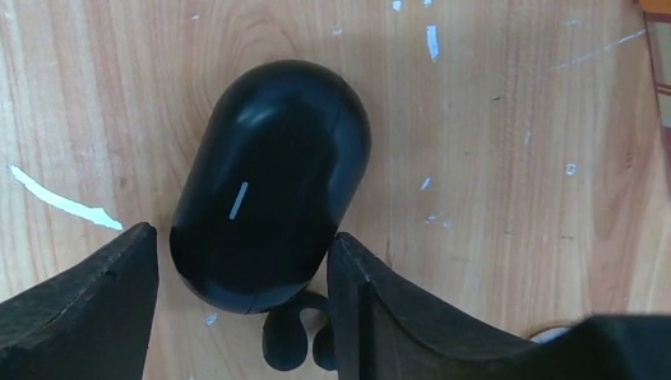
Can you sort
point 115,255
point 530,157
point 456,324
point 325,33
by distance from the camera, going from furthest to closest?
point 530,157, point 325,33, point 115,255, point 456,324

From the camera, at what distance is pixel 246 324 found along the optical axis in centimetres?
16.4

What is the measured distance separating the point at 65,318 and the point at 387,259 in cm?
10.0

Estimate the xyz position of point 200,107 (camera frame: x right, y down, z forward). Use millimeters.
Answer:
(-35, -21, 139)

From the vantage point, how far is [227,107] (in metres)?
0.124

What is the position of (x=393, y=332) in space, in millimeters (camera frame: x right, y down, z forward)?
(8, 20, 80)

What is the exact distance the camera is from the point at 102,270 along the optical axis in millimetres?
103

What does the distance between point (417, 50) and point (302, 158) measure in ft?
0.142

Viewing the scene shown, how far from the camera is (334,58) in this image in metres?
0.139

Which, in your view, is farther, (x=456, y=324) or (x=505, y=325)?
(x=505, y=325)

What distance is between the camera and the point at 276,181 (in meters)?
0.126

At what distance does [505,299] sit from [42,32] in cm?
15.0

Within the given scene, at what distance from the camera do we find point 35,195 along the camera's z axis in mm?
141

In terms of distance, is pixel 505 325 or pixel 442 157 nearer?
pixel 442 157

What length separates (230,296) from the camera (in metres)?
0.137

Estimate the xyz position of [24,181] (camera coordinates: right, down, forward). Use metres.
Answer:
(-0.084, -0.002, 0.139)

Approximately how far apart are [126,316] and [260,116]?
5.2 cm

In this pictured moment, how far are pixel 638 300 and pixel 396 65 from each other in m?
0.106

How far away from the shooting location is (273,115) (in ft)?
0.398

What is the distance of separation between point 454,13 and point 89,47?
92mm

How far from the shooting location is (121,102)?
0.135m

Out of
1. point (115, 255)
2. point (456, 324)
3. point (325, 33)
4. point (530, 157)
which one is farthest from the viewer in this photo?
point (530, 157)

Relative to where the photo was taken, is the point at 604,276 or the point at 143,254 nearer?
the point at 143,254
